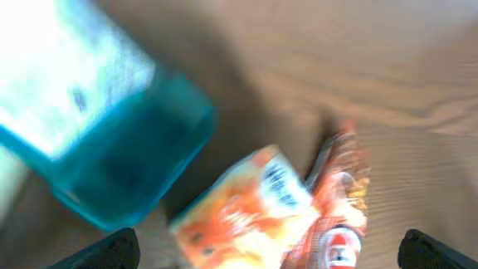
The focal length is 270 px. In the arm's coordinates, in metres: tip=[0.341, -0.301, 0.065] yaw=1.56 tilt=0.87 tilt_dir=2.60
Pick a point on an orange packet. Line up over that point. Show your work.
Orange packet: at (250, 219)
Spot straight below the gripper: (222, 238)
Error right in the picture: about 0.014 m
Error up in the picture: about 0.009 m
Picture right, in the arm's axes = (cos(yaw), sin(yaw)) = (cos(1.56), sin(1.56)) = (0.011, 1.000)
Picture up, in the arm's axes = (-sin(yaw), cos(yaw)) = (-1.000, 0.011)
Move = error right * picture right + error up * picture up = 0.014 * (0.011, 1.000) + 0.009 * (-1.000, 0.011) = (-0.009, 0.014) m
New position = tip + move = (0.341, -0.301) + (-0.009, 0.014) = (0.332, -0.287) m
Distance to move = sqrt((-0.009)^2 + 0.014^2) = 0.017 m
Lined up before the move (within 0.02 m)? 0.017 < 0.02, so yes
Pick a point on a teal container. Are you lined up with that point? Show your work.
Teal container: at (125, 158)
Spot straight below the gripper: (222, 238)
Error right in the picture: about -0.046 m
Error up in the picture: about 0.033 m
Picture right, in the arm's axes = (cos(yaw), sin(yaw)) = (cos(1.56), sin(1.56)) = (0.011, 1.000)
Picture up, in the arm's axes = (-sin(yaw), cos(yaw)) = (-1.000, 0.011)
Move = error right * picture right + error up * picture up = -0.046 * (0.011, 1.000) + 0.033 * (-1.000, 0.011) = (-0.034, -0.046) m
New position = tip + move = (0.341, -0.301) + (-0.034, -0.046) = (0.307, -0.347) m
Distance to move = sqrt((-0.034)^2 + (-0.046)^2) = 0.057 m
Lined up (within 0.02 m)? 0.057 >= 0.02, so no
